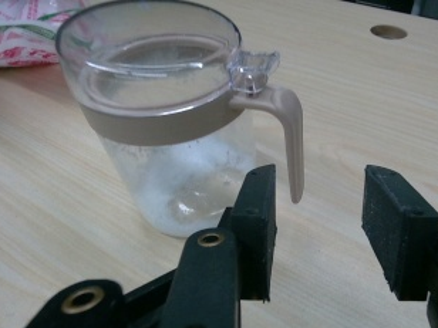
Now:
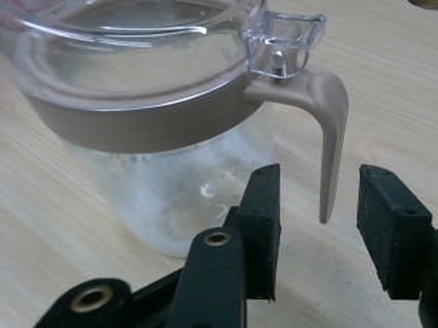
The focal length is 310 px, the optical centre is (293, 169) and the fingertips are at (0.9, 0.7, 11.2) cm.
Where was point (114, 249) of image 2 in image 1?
[133, 235]
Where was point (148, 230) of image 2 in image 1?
[160, 214]
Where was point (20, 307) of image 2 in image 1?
[63, 279]
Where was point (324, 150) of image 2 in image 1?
[285, 145]
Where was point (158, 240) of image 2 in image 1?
[168, 224]
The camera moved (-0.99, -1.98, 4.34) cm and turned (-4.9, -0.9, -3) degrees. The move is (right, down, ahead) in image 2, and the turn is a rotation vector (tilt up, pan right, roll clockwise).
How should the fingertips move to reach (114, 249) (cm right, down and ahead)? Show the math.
In image 1: (133, 235)
Lens distortion: small
With the camera's turn undone = (133, 235) rotated by (4.9, 0.9, 3) degrees = (139, 199)
Parallax in y = 199 - 249 = -50 px
Pixels from centre = 199 - 169 = 30 px
Depth = (focal length * move down - pixels from centre * move ahead) / parallax = (310 * (-1.98) - 30 * 4.34) / (-50) = (-613.8 - 130.2) / (-50) = -744 / (-50) = 14.9 cm
Right of the camera = (x - centre x) * depth / focal length = (114 - 293) * 14.9 / 310 = -8.6 cm
Down from the camera = (y - centre y) * depth / focal length = (249 - 169) * 14.9 / 310 = 3.8 cm
From the fingertips = (right, down, depth) - fingertips = (-8.6, 3.8, 14.9) - (0.9, 0.7, 11.2) = (-9.5, 3.1, 3.7) cm
Between the fingers? no
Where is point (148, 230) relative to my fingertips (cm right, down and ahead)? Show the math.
In image 1: (160, 214)
Lens distortion: small
With the camera's turn undone = (160, 214) rotated by (4.9, 0.9, 3) degrees = (165, 180)
Parallax in y = 180 - 230 = -50 px
Pixels from centre = 180 - 169 = 11 px
Depth = (focal length * move down - pixels from centre * move ahead) / parallax = (310 * (-1.98) - 11 * 4.34) / (-50) = (-613.8 - 47.74) / (-50) = -661.54 / (-50) = 13.2 cm
Right of the camera = (x - centre x) * depth / focal length = (148 - 293) * 13.2 / 310 = -6.2 cm
Down from the camera = (y - centre y) * depth / focal length = (230 - 169) * 13.2 / 310 = 2.6 cm
From the fingertips = (right, down, depth) - fingertips = (-6.2, 2.6, 13.2) - (0.9, 0.7, 11.2) = (-7.1, 1.9, 2.0) cm
Between the fingers? no
